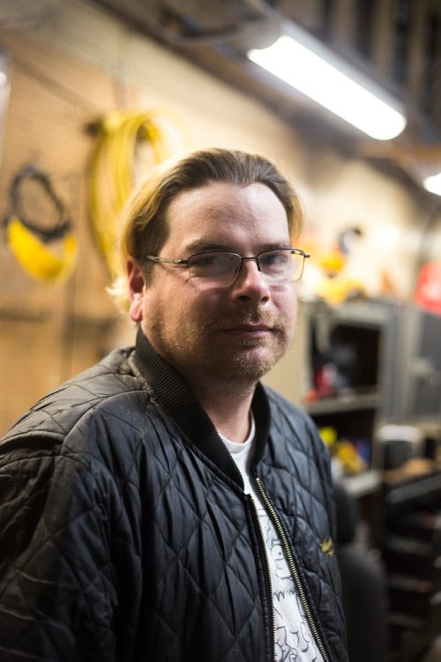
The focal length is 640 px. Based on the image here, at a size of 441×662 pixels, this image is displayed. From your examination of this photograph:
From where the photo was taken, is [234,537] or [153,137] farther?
[153,137]

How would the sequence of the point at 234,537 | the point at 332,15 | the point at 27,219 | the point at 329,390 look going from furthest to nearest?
the point at 332,15 > the point at 329,390 > the point at 27,219 > the point at 234,537

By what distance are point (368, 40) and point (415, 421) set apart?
341 centimetres

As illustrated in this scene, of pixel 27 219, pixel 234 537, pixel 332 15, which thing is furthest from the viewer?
pixel 332 15

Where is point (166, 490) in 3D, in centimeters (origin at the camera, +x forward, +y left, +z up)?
(110, 9, -27)

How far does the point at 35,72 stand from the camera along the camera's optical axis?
8.66 ft

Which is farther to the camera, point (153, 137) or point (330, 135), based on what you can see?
point (330, 135)

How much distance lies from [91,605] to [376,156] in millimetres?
5142

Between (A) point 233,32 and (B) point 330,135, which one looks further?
(B) point 330,135

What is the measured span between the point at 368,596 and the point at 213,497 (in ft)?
5.41

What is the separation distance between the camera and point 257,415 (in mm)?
1464

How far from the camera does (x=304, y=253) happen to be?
4.74 ft

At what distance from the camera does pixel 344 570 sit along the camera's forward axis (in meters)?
2.55

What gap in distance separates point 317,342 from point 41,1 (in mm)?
2258

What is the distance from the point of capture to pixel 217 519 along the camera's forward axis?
114 centimetres

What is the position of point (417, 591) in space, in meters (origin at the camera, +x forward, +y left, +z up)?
(3.90, -1.20, -1.59)

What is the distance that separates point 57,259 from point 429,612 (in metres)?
3.05

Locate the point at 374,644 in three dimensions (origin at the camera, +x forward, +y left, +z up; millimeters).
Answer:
(2453, -591, -1206)

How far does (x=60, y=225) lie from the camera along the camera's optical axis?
2.66 metres

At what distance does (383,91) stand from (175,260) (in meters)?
2.39

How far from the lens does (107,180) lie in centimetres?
299

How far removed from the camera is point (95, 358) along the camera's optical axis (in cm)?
304

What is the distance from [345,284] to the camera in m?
3.70
